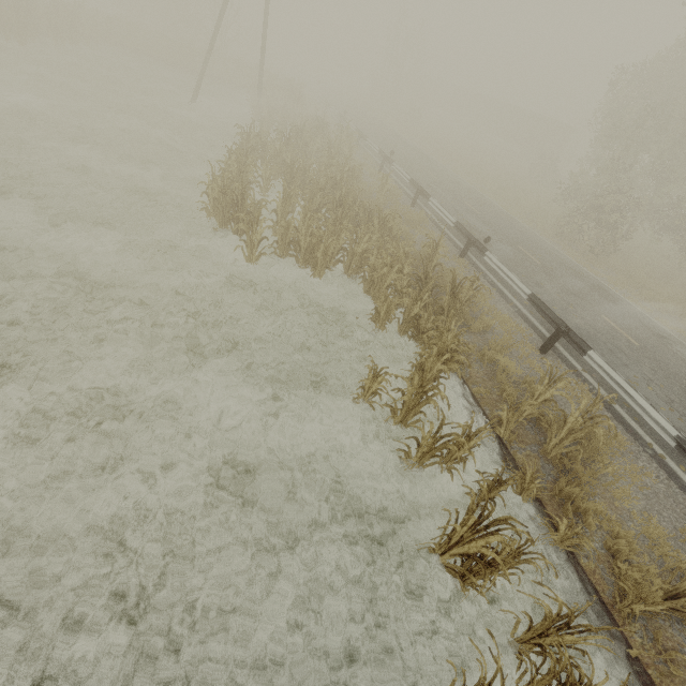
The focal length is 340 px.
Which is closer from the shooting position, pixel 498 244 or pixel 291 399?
pixel 291 399

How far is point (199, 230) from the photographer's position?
33.9 ft

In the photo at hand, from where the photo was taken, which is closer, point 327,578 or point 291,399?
point 327,578

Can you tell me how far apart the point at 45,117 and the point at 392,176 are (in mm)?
15692

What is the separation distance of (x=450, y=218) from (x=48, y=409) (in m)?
14.0

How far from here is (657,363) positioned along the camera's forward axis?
34.4 feet

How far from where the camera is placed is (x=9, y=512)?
4203 millimetres

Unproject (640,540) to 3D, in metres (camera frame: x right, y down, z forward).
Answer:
(5.02, 3.34, 5.79)

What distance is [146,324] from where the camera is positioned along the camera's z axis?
706 centimetres

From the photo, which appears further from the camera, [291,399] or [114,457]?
[291,399]

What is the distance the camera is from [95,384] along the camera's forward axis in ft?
19.0

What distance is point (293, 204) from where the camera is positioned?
12.4 meters

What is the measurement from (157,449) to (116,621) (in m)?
2.09

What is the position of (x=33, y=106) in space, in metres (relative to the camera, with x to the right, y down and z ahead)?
(-12.41, -9.49, 13.77)

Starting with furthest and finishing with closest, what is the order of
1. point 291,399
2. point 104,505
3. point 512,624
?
point 291,399
point 512,624
point 104,505

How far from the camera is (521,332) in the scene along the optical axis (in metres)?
10.0

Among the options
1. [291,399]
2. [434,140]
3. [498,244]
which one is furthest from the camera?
[434,140]

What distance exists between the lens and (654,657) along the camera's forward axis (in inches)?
180

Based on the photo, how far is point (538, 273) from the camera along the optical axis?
44.8 feet

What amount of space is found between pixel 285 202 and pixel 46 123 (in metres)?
10.7
